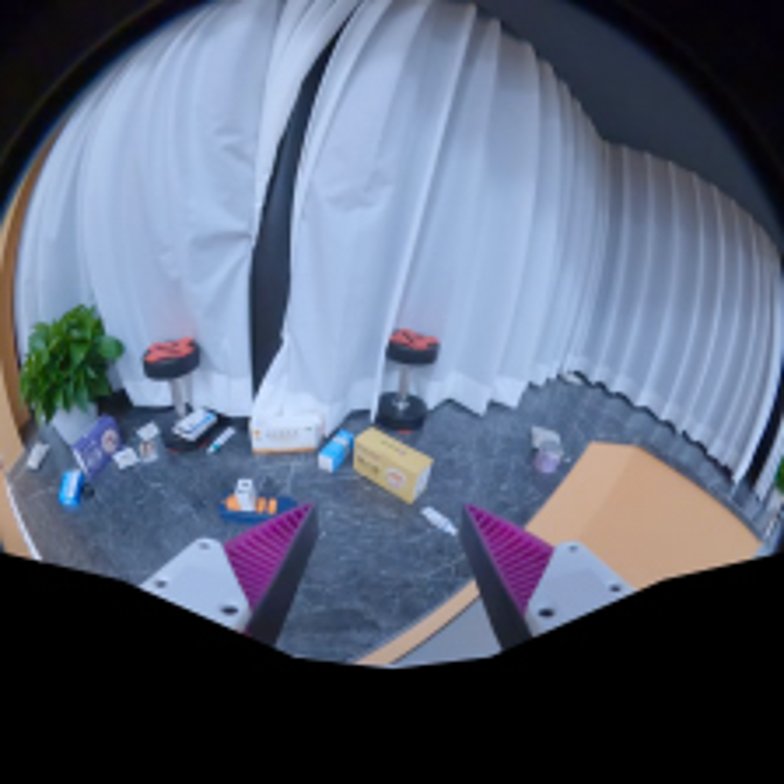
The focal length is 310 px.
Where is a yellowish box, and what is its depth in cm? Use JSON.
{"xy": [383, 460], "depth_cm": 66.2}
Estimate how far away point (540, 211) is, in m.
0.755
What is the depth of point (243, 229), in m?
0.522
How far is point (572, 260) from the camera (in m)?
1.048
